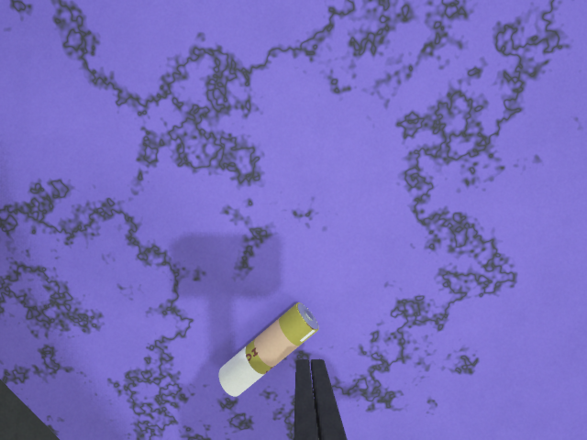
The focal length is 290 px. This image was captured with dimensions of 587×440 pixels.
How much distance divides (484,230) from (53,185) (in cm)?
27.1

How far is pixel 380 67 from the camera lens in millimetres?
161

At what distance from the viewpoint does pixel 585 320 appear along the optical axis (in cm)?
18.5

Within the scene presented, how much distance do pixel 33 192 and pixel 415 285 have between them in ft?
0.824

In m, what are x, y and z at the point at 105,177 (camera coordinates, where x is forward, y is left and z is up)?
(0.177, 0.117, 0.027)

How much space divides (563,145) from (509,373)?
151mm

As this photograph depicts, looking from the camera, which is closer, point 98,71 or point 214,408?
point 98,71

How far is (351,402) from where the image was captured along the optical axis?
0.202 m

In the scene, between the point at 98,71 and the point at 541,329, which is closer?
the point at 98,71

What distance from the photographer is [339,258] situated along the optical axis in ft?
0.599

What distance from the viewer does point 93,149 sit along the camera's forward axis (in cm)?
17.4

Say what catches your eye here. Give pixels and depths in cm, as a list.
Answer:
- battery (268,349): 17.4 cm

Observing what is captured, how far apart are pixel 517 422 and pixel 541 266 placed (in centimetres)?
11.6

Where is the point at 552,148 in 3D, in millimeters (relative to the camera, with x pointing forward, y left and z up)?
(166, -151, 41)

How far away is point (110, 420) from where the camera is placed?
0.694 ft

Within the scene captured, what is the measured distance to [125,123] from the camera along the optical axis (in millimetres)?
171

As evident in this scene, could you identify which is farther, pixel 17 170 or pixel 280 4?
pixel 17 170

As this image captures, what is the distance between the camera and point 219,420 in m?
0.209
